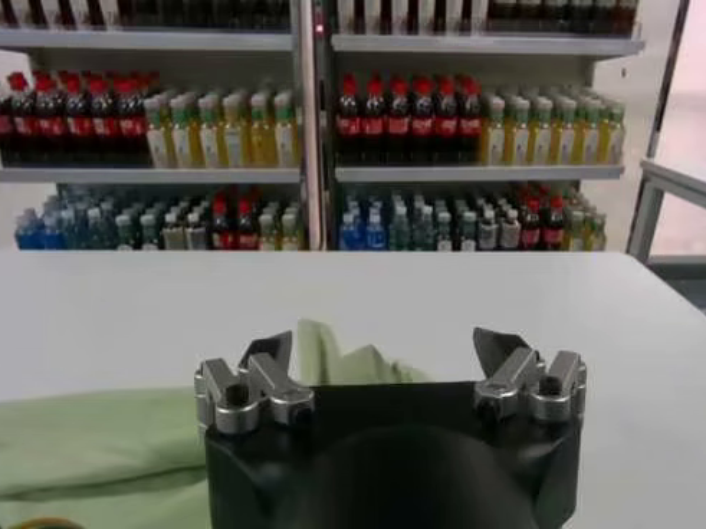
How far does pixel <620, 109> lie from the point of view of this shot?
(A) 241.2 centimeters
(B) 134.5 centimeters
(B) 134.5 centimeters
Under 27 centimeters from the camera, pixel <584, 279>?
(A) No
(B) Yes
(A) No
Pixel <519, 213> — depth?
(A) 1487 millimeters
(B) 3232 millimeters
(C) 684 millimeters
(A) 1487 millimeters
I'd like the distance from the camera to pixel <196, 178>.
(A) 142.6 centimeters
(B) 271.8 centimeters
(A) 142.6 centimeters
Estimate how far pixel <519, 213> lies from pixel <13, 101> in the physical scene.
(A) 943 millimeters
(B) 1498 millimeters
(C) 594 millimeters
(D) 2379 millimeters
(B) 1498 millimeters
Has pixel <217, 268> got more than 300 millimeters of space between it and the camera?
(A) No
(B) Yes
(B) Yes
